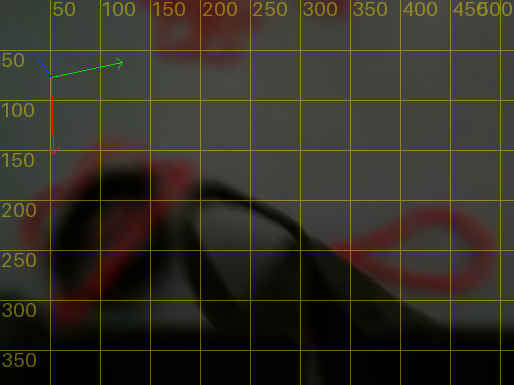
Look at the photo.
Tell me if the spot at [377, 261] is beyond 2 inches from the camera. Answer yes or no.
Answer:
yes
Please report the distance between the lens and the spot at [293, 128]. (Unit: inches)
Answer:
6.6 inches
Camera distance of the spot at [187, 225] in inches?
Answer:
5.5 inches
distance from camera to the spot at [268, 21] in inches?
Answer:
9.0 inches
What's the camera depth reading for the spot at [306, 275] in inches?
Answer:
3.1 inches
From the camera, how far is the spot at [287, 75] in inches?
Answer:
7.6 inches
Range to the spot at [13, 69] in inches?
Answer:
8.8 inches
